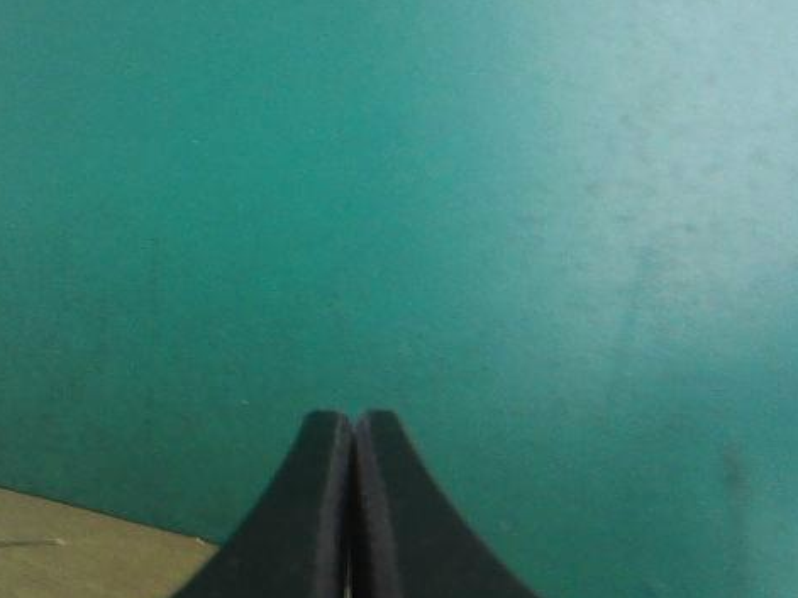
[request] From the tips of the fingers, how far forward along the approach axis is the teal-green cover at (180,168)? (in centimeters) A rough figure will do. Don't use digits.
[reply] nineteen centimetres
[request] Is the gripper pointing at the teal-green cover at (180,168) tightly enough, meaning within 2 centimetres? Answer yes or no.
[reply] no
